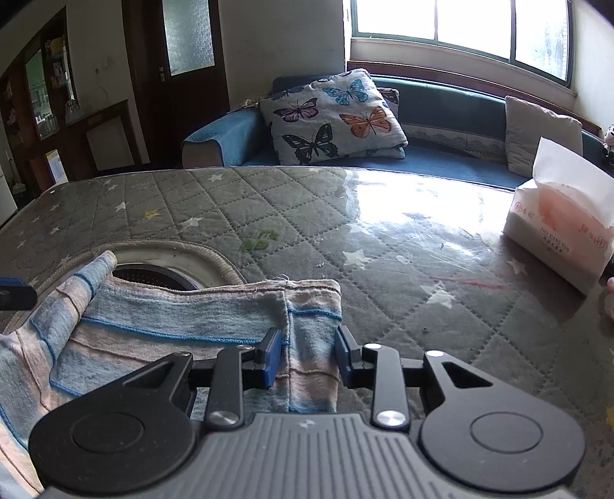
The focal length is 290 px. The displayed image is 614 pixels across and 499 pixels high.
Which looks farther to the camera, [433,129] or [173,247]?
[433,129]

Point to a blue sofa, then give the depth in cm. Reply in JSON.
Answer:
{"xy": [441, 127], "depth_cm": 133.1}

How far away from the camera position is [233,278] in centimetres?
21.9

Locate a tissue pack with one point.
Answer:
(560, 227)

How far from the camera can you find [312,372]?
0.147 metres

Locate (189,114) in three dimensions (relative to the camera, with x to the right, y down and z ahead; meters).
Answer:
(-0.931, -1.186, 1.873)

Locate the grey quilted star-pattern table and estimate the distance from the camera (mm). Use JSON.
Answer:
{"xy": [384, 246], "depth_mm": 238}

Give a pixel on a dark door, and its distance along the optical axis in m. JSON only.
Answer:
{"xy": [180, 77], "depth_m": 1.704}

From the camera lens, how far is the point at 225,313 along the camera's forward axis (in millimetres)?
186

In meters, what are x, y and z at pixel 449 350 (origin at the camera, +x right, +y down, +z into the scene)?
(0.089, 0.054, 0.159)

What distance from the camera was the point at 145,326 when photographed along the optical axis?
178 millimetres

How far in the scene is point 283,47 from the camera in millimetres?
1339

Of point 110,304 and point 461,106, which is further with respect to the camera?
point 461,106

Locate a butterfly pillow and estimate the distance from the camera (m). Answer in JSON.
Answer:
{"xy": [330, 115], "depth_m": 1.162}

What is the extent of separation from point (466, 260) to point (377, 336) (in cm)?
11.5

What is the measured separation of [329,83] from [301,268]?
4.413 feet

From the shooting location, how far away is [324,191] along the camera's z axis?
316 mm

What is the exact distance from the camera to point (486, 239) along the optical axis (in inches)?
9.44

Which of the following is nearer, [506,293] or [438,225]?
[506,293]

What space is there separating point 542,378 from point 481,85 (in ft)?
6.894

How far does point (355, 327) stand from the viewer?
7.01 inches

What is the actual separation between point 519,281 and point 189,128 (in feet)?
7.744
